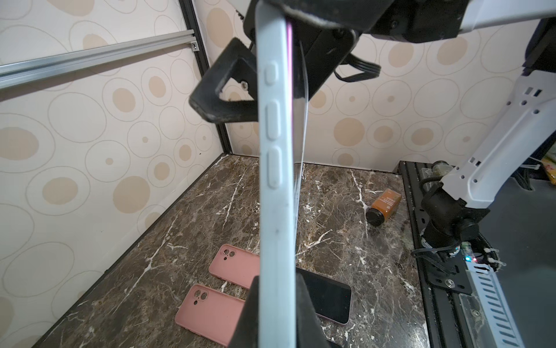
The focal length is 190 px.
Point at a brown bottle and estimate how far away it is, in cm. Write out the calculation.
Location: (383, 207)
Edges: (370, 223), (395, 191)
Apparent size = sqrt((395 - 370)^2 + (223 - 191)^2) = 41 px
Actual size: about 10.8 cm
Depth = focal length * actual size / apparent size = 190 * 10.8 / 41 = 50.0 cm
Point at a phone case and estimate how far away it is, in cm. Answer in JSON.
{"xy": [209, 311], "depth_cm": 40.1}
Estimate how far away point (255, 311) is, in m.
0.07
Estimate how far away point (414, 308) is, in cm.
36.2
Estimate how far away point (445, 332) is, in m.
0.33
